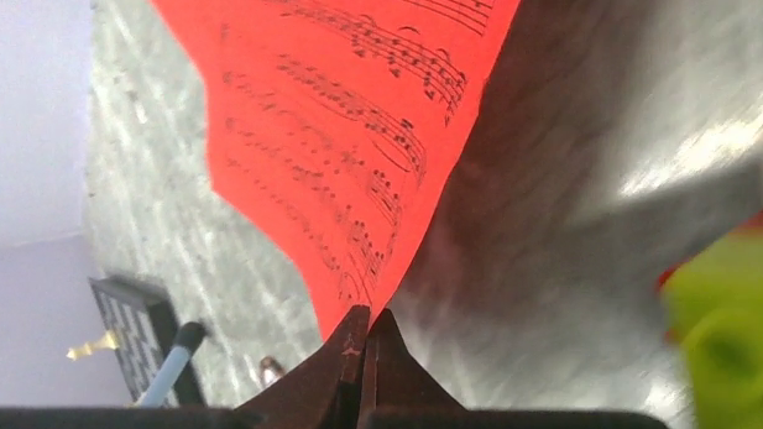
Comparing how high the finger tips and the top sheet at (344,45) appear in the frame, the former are lower.
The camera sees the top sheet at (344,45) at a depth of 0.171 metres.
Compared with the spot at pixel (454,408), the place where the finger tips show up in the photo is higher.
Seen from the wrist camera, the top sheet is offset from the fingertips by 0.010 metres left.
